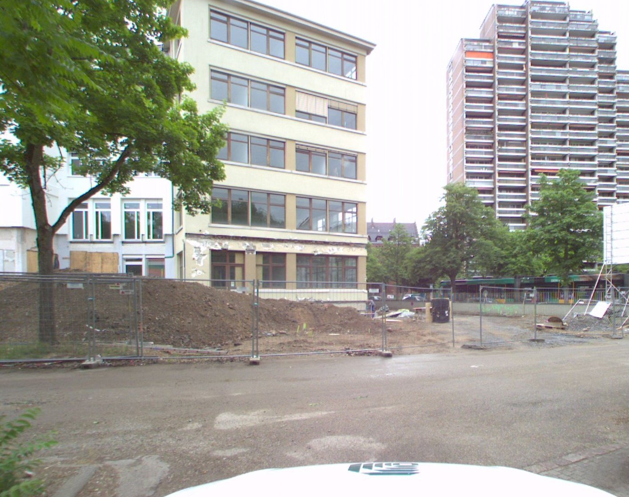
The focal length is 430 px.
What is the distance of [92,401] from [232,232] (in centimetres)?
2347

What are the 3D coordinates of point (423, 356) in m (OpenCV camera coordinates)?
(2.98, 2.88, 11.17)

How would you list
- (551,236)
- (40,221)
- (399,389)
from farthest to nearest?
(551,236)
(40,221)
(399,389)

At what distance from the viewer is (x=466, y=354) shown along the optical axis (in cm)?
1128

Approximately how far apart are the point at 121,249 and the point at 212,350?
25.6 metres

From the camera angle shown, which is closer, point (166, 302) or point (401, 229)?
point (166, 302)

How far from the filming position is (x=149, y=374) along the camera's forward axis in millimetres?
9176

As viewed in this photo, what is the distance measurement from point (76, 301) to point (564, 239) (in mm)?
30573

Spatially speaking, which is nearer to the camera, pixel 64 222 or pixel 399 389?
pixel 399 389

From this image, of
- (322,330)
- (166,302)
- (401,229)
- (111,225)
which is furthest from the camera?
(401,229)

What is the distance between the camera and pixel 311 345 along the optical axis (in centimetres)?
1353

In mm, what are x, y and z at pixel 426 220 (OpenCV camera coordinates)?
(12412, -3052, 46402)

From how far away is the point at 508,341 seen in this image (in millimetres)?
15072

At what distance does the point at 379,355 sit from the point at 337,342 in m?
3.71

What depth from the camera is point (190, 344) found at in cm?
1412

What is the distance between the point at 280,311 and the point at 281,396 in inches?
530

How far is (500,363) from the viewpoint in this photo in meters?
9.55

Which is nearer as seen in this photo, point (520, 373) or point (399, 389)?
point (399, 389)

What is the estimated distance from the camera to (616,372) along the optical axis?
7819 millimetres

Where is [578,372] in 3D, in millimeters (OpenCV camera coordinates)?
(5447, 2494, 7982)

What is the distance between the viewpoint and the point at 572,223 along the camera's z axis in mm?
29618

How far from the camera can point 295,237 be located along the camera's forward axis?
31.7m

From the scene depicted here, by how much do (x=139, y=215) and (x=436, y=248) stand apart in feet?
84.8
